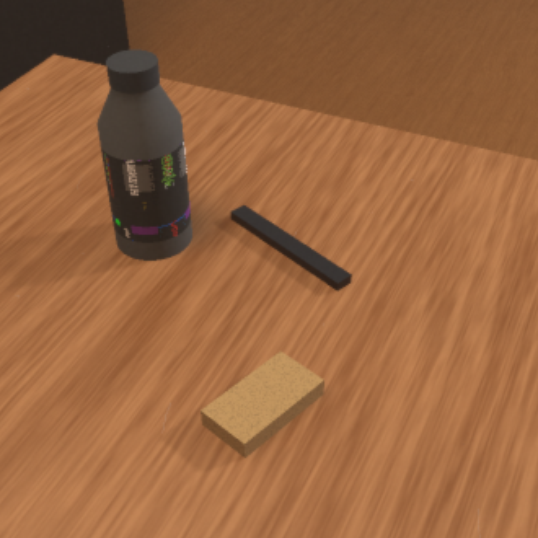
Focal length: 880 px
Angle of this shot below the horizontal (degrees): 39
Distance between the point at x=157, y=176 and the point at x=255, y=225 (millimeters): 85
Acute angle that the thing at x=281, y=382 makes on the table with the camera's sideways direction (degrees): 46
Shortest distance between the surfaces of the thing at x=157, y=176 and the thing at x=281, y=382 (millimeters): 123
